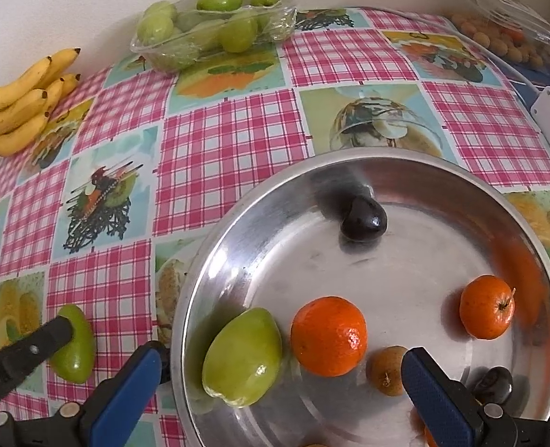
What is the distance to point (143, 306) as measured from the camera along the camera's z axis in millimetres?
177

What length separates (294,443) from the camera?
12.7 cm

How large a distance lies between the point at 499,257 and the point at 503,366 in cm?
7.1

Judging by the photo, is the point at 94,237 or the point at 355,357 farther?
the point at 94,237

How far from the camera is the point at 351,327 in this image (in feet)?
0.41

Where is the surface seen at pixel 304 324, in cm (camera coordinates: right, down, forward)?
(1.4, 4.6, 12.8)

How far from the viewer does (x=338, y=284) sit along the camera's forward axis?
165 millimetres

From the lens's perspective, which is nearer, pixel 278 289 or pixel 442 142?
pixel 278 289

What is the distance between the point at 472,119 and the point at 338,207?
16.6cm

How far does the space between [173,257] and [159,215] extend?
0.04 meters

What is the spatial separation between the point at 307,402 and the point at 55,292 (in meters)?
0.22

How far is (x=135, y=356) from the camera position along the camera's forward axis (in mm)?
90

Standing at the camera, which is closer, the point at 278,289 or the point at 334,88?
the point at 278,289

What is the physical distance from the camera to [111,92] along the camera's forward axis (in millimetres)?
307

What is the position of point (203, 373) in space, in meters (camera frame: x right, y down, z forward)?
(-0.036, 0.073, 0.126)

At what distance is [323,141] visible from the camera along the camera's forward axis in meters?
0.21

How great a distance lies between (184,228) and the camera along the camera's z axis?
0.646 ft
